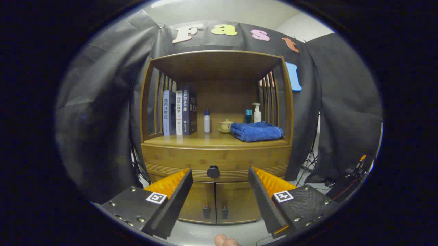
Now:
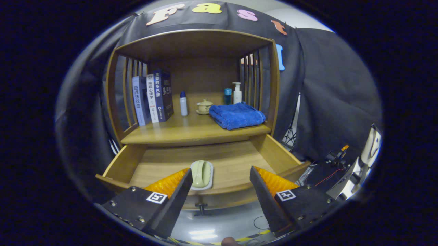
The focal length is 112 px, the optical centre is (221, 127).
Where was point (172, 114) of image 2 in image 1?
[196, 131]
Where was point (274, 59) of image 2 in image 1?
[285, 75]
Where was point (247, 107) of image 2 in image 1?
[266, 125]
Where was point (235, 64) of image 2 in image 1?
[254, 86]
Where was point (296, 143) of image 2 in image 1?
[317, 166]
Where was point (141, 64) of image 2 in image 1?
[171, 81]
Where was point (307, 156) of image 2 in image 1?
[328, 177]
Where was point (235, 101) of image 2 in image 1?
[255, 121]
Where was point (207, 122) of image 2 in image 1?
[228, 138]
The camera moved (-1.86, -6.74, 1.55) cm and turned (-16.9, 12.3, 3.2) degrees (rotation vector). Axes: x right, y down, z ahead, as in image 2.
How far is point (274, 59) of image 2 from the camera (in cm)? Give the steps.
Match in image 1: (285, 75)
Lens distortion: too large to triangulate
Depth ≈ 27.8 cm
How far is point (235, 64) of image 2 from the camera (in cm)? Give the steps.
Match in image 1: (254, 86)
Lens distortion: too large to triangulate
Depth ≈ 57.0 cm
